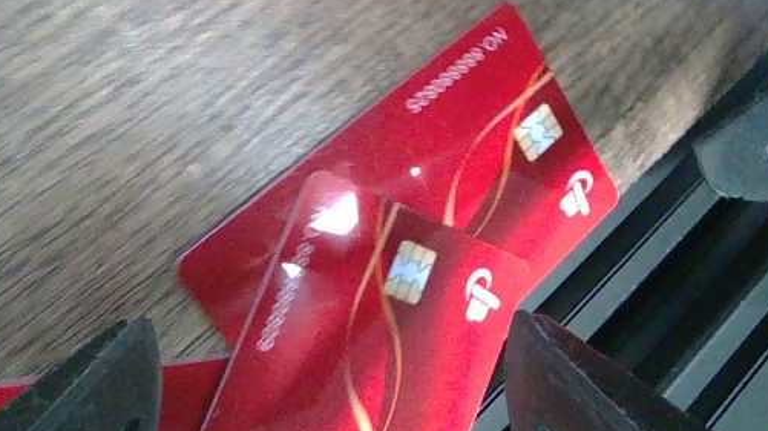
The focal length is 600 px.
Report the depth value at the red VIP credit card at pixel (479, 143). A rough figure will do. About 12cm
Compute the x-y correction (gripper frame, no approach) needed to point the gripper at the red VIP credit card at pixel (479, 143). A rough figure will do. Right 3cm / up 2cm
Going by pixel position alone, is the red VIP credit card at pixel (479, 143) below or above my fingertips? Above
